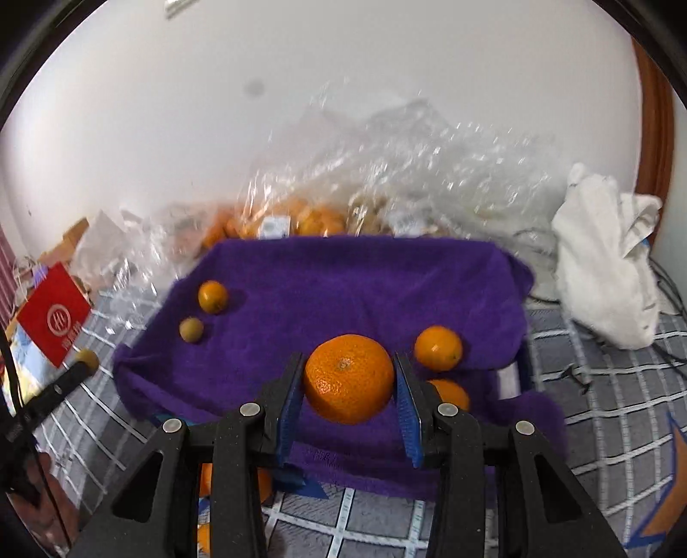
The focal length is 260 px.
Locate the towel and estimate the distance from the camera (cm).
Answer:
(344,292), 25.2 cm

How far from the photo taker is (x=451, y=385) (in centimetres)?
14.0

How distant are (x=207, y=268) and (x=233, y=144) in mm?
240

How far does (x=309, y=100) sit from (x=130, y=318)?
0.41 m

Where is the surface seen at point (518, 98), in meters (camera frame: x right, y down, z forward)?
(0.239, -0.273, 0.238)

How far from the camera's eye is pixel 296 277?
0.28m

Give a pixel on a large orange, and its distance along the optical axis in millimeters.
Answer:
(349, 378), 97 millimeters

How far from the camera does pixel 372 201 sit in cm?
31.4

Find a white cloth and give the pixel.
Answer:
(606, 266)

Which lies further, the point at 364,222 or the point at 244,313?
the point at 364,222

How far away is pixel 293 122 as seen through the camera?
1.026 feet

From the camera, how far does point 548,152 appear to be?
0.757 ft

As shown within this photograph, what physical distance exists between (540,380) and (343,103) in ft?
1.29

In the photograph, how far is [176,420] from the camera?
2.52 inches

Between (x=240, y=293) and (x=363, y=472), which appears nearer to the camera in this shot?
(x=363, y=472)

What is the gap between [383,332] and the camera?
211mm

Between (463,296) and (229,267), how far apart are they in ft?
0.85

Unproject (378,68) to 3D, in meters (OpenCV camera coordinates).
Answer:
(0.040, -0.304, 0.262)

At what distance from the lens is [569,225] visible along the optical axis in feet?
0.64

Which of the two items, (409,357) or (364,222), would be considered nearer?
(409,357)
